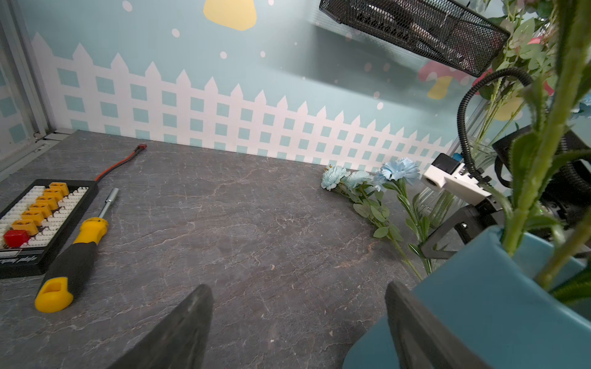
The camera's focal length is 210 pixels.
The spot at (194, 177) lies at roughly 43 cm from the camera.
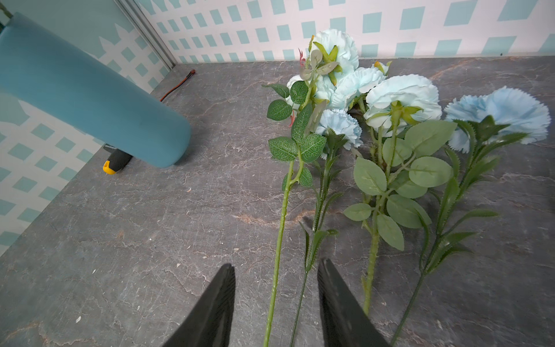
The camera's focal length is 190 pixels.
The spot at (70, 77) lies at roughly 22 cm from the camera.
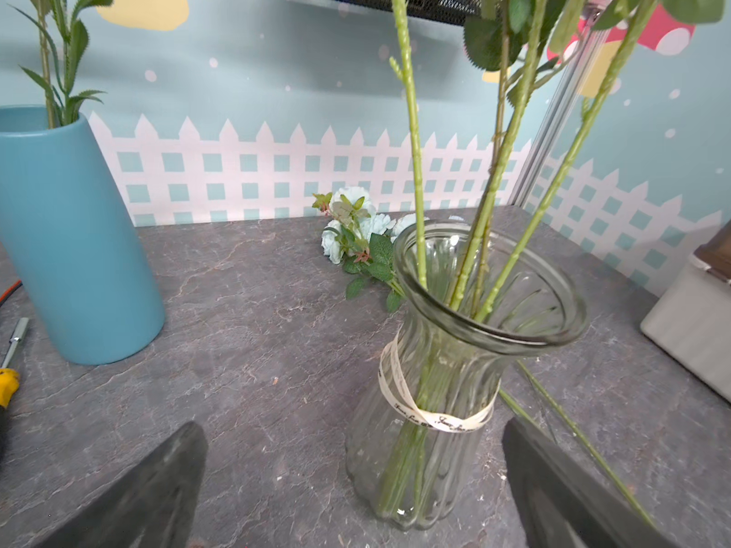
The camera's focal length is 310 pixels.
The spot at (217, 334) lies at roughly 36 cm from the camera.
